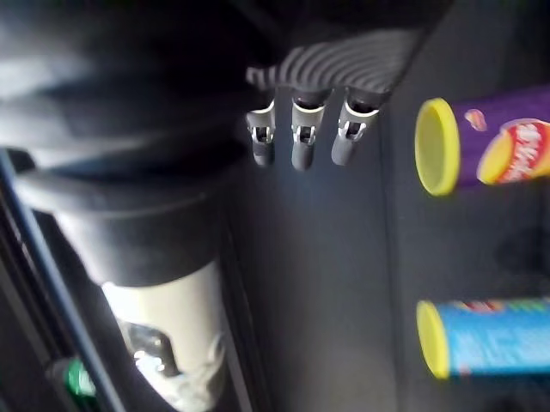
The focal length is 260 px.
The z-distance from the camera to the point at (x=400, y=27) is 0.058 metres.
The point at (x=442, y=45) is at a depth of 0.330 metres.
Of the point at (x=168, y=359) and the point at (x=218, y=136), the camera is farther from the point at (x=168, y=359).
The distance from the camera to the point at (x=534, y=67) is 0.315 metres.
The point at (x=270, y=68) lies at roughly 0.062 metres from the camera.
